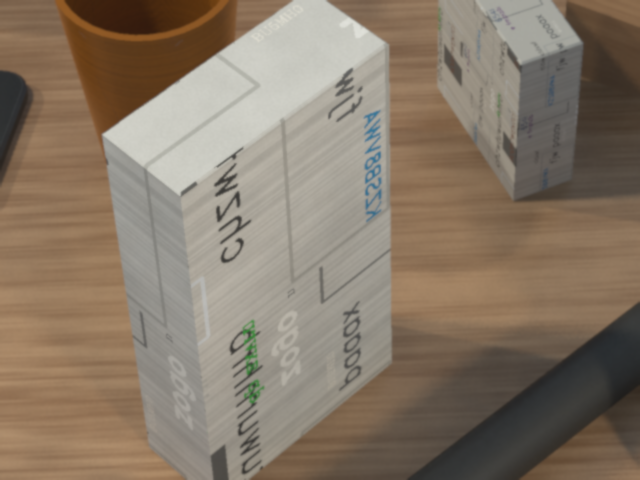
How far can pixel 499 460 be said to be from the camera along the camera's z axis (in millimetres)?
824

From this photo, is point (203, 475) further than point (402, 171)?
No

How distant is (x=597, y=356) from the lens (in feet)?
2.79

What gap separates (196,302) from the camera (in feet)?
2.46

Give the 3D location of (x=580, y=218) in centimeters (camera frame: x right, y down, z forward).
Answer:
(10.5, -0.9, 92.6)

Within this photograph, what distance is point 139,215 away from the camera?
740 mm

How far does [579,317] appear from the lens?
2.932 feet

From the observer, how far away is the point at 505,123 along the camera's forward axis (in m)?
0.91

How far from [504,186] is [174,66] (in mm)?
154

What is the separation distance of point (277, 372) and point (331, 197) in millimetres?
77

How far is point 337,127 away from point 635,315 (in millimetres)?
170

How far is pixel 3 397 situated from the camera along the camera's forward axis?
877 mm

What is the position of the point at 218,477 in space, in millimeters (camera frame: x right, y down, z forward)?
(-37, 86, 830)

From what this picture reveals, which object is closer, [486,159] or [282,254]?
[282,254]

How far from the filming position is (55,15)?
1009 millimetres

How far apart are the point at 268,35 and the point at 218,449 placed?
15.8 cm

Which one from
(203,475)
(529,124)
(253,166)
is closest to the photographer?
(253,166)
